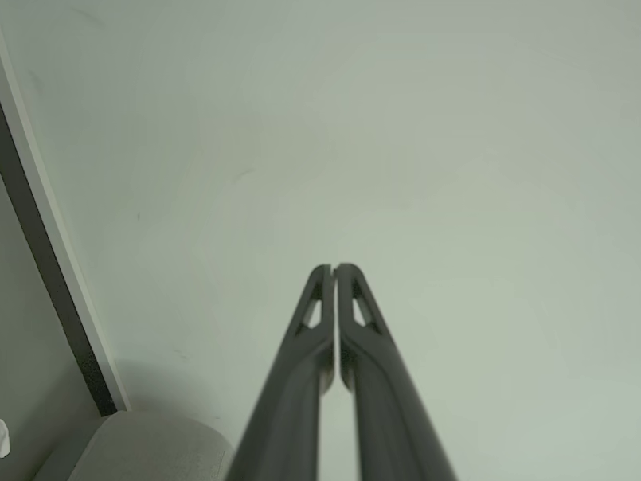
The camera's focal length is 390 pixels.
**Need depth of point [580, 274] from the camera. [centimeters] Answer in a sentence.**
That's 64.1 cm.

**Estimate how far the bare wall at [451, 141] lies from point [530, 150] in the physical scene. [centimeters] Tell me briefly.**
11.6 cm

**Please determine whether point [583, 374] is closer to the camera than point [530, 150].**
No

